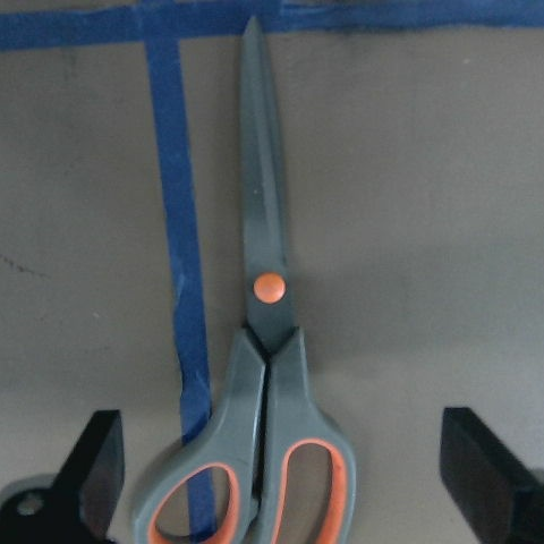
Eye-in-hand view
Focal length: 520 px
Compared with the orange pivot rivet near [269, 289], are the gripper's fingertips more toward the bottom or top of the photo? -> Bottom.
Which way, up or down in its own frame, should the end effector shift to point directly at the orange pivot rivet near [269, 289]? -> Up.
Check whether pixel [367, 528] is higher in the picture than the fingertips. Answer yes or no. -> No.
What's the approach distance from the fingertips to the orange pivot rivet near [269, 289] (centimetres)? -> 1.5 cm.
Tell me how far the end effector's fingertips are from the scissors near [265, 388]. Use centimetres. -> 2.7 cm.
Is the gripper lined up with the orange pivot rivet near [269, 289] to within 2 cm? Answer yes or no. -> No.
